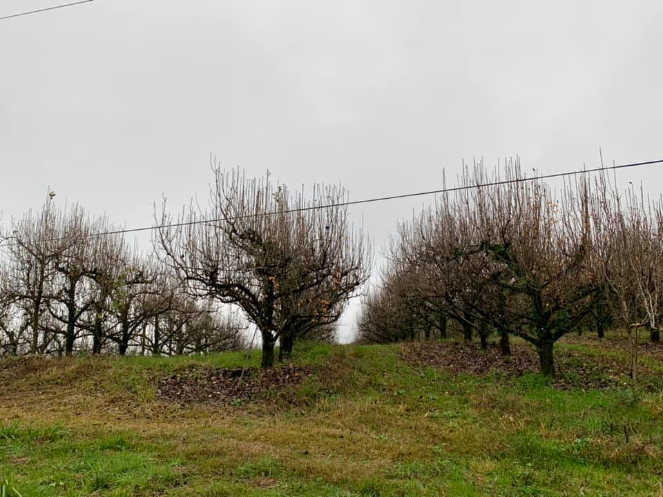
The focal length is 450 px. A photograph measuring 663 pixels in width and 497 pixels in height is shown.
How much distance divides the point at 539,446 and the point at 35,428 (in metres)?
7.71

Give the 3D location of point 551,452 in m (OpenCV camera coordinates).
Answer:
(3.01, 2.80, 6.11)

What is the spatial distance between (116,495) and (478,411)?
259 inches

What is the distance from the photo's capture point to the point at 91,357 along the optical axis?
14555 mm

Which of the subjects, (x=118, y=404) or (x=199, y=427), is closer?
(x=199, y=427)

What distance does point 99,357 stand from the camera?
15.0m

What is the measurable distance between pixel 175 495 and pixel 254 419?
4321 millimetres

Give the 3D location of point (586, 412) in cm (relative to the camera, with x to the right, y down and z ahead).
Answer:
(461, 296, 805)

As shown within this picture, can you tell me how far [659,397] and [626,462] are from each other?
3396 millimetres

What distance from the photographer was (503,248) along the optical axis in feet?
37.3

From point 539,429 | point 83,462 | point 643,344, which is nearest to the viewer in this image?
point 83,462

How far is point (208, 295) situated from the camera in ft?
39.0

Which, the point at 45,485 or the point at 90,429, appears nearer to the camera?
the point at 45,485

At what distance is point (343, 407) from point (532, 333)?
6.67m

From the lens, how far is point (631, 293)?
9969 millimetres

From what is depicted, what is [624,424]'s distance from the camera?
7.09 metres

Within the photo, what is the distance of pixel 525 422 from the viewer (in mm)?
7719

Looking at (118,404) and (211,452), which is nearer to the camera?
(211,452)

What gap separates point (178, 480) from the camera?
5055 millimetres

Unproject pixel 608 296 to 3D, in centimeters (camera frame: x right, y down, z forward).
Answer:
(600, 104, 966)

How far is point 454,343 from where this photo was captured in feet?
55.9

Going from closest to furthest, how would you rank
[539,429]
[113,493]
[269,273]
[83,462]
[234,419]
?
1. [113,493]
2. [83,462]
3. [539,429]
4. [234,419]
5. [269,273]

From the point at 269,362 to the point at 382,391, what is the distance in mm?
3439
